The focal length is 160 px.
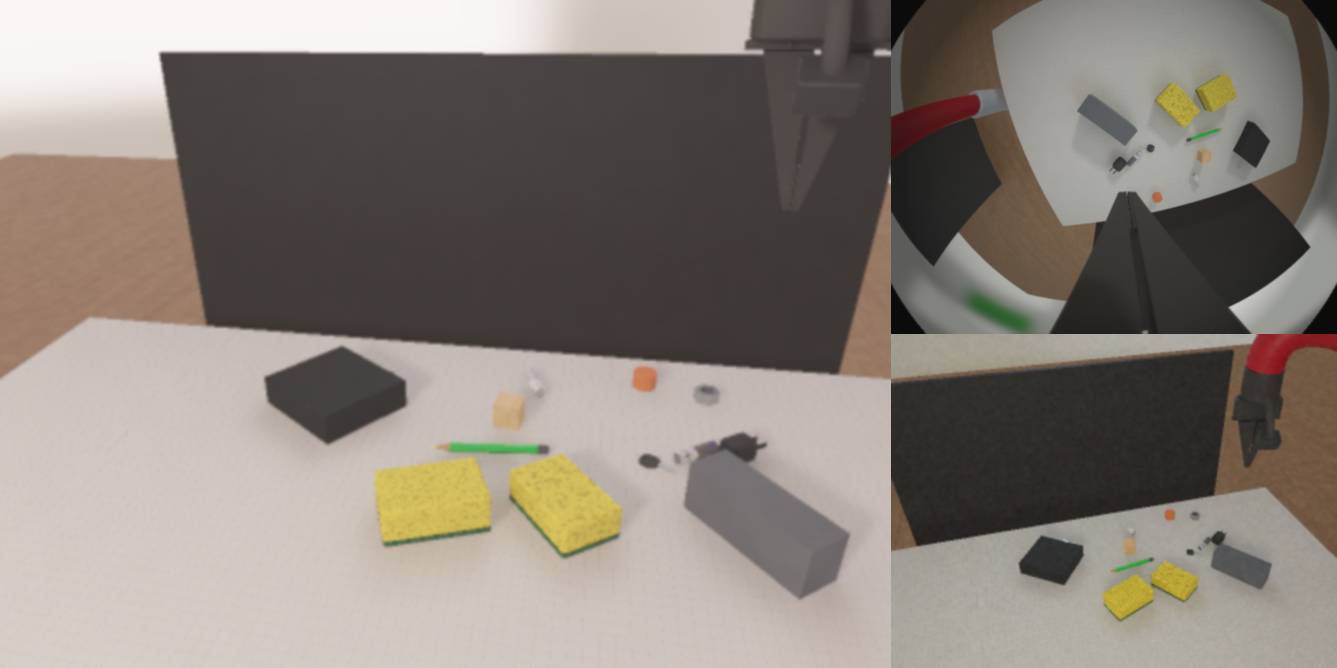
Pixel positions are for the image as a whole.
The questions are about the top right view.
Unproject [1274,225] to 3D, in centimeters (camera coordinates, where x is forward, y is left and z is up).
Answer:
(49.5, -90.0, -32.6)

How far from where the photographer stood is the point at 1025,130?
383 millimetres

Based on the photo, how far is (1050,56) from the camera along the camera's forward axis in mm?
298

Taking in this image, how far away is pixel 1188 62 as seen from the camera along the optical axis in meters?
0.299

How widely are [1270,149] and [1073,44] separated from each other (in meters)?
0.759

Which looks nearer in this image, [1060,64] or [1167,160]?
[1060,64]

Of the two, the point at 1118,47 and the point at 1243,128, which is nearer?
the point at 1118,47

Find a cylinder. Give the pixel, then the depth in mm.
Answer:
(1157,197), 448 mm

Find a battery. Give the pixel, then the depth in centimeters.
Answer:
(1134,157), 40.3 centimeters

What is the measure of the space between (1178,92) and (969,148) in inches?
69.29

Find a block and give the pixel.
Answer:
[1107, 119]

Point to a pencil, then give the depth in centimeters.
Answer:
(1203, 134), 37.3 centimeters

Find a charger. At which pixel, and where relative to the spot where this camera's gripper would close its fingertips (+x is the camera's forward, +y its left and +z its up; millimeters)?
[1119, 164], offset (295, -5, 24)

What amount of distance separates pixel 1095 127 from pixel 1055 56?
217 millimetres

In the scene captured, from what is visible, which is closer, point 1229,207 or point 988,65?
point 1229,207

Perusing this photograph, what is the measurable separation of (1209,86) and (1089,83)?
29.1cm

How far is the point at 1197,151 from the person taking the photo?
40.5 cm

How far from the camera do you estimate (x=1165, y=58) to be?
0.301m

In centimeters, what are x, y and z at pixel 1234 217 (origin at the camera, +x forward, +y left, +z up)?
(68.1, -69.9, -29.2)

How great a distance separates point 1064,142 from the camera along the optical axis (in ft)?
1.312

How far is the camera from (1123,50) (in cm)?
29.6

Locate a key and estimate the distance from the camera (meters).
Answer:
(1149, 148), 0.401 meters

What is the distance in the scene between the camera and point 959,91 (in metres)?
0.986
